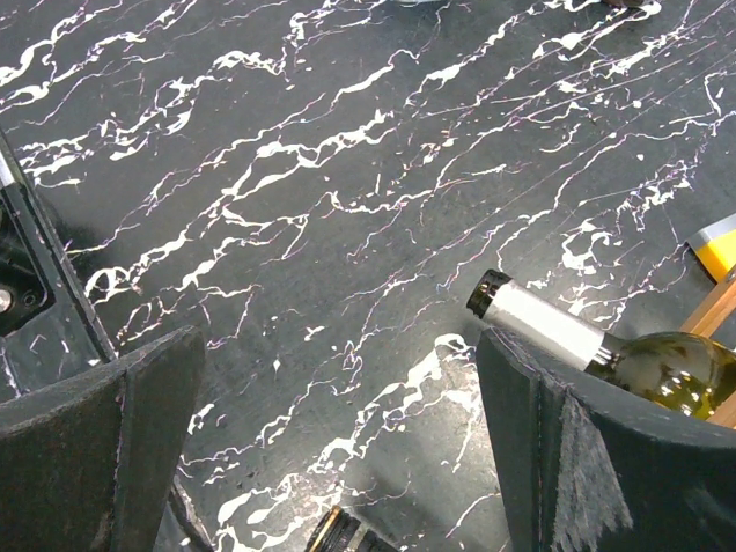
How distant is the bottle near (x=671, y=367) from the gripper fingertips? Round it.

Approx. 18 centimetres.

